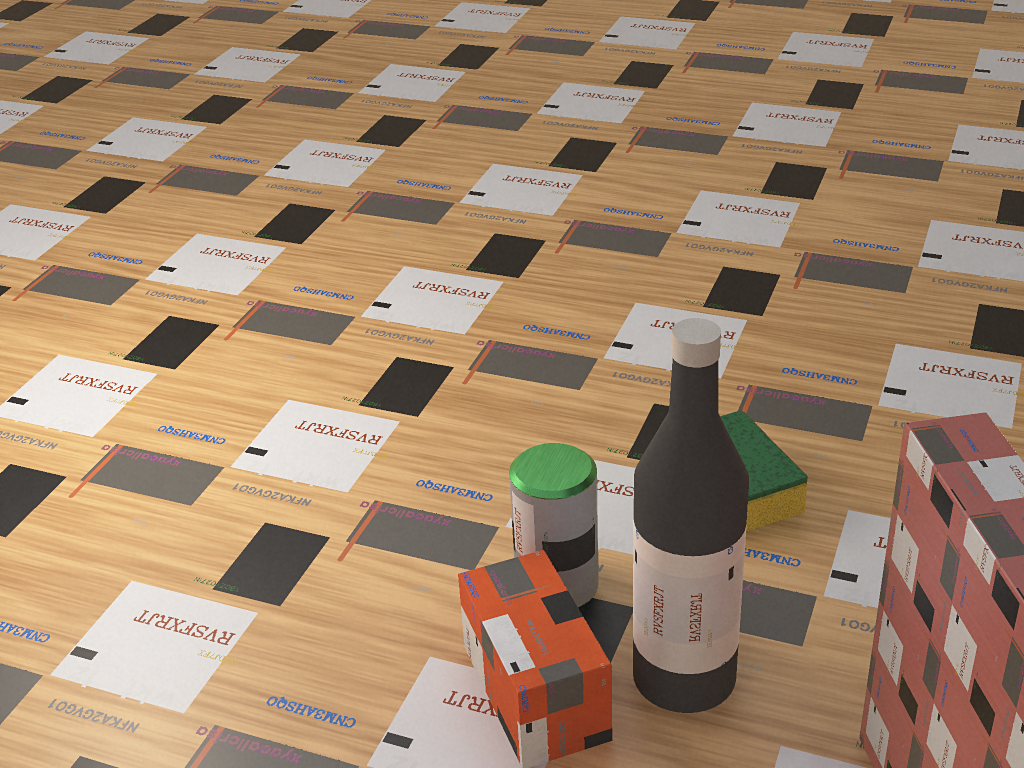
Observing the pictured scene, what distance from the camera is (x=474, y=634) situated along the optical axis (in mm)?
1012

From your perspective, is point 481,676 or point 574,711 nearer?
point 574,711

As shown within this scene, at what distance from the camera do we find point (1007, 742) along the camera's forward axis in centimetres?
73.0

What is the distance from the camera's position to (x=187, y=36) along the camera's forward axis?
2.168 metres

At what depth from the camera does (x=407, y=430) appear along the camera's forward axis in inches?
50.93

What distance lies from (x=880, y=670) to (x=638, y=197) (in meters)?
0.855

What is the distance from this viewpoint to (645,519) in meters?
0.917

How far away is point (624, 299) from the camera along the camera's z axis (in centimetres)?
146.7

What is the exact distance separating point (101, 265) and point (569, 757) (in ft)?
2.903

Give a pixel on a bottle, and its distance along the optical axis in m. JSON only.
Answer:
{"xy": [689, 538], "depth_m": 0.904}

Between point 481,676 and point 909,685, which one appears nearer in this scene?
point 909,685

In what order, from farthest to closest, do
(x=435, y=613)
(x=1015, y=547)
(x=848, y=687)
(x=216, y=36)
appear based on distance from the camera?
(x=216, y=36) > (x=435, y=613) > (x=848, y=687) > (x=1015, y=547)

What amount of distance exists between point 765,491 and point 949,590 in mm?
360

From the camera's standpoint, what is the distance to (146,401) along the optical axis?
135.2 cm

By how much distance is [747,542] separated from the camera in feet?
3.756

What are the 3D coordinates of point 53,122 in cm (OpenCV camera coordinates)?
(-63.2, -36.0, 191.8)

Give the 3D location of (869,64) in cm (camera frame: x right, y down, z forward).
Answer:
(50.2, -44.9, 195.4)

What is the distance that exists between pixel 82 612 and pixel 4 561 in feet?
0.344
